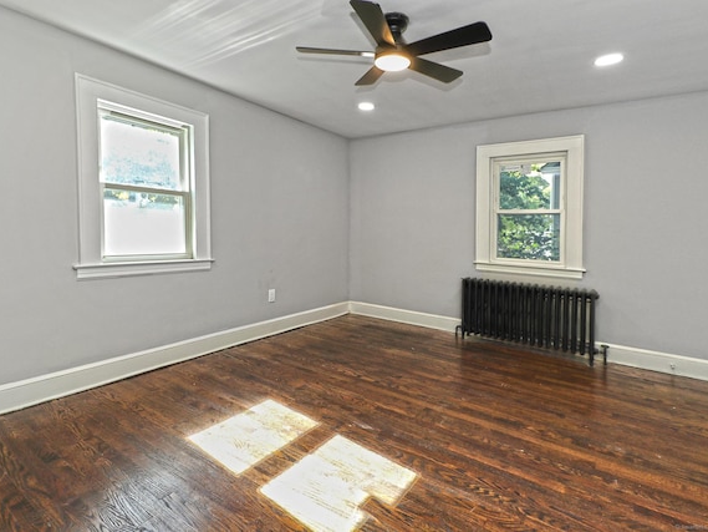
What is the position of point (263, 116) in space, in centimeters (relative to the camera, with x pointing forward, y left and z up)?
(406, 100, 164)

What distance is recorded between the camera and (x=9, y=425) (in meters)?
2.22

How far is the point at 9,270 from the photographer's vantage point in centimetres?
236

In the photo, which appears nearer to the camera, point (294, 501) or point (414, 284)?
point (294, 501)

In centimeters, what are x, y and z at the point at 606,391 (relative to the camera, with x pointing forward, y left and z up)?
(300, -198, -99)

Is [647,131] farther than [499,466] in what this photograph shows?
Yes

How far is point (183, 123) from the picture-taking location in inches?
130

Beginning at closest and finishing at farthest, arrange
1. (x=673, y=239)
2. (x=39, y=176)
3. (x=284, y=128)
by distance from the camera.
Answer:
1. (x=39, y=176)
2. (x=673, y=239)
3. (x=284, y=128)

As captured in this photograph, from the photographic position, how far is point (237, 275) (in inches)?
154

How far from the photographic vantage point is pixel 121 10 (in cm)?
225

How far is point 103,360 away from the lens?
112 inches

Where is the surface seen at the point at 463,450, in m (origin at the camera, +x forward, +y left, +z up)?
(2.12, -0.61, -1.04)

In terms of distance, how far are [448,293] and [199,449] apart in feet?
11.2

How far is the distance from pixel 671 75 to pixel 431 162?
2302mm

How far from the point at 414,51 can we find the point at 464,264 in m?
2.82

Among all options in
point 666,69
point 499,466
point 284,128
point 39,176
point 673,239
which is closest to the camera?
point 499,466

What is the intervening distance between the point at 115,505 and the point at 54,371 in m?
1.47

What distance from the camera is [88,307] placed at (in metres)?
2.75

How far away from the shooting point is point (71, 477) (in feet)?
5.83

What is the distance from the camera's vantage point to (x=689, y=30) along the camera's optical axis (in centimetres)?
242

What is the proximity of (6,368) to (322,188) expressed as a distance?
3.66 meters

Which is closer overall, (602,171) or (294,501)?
(294,501)

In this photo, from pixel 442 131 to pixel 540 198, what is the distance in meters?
1.41
